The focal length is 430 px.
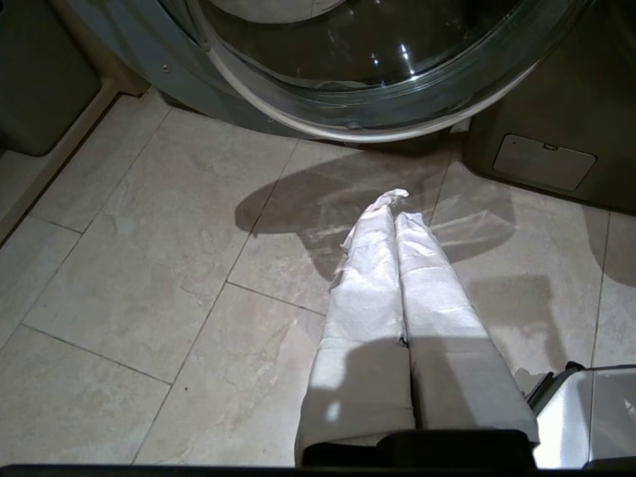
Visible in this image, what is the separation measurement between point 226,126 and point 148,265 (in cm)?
36.8

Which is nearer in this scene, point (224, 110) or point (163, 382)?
point (224, 110)

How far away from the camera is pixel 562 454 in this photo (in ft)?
1.414

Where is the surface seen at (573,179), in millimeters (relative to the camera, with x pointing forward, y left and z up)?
(777, -480, 110)

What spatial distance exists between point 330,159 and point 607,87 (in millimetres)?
529

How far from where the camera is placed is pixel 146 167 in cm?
99.4

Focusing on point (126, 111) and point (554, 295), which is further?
point (126, 111)

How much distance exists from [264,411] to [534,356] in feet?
1.548

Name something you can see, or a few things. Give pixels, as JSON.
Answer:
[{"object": "open door", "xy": [359, 67]}]

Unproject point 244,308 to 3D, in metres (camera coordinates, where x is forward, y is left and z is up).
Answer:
(0.818, 0.137, -0.131)

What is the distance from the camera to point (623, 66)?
1.868 ft

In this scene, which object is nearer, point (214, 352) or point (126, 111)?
point (214, 352)

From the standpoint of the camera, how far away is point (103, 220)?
0.943 metres

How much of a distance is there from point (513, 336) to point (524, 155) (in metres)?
0.333

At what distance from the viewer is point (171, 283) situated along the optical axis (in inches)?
33.80

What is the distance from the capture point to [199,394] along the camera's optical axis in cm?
75.7

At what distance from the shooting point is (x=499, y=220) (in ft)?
2.749

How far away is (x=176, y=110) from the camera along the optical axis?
106.4 cm
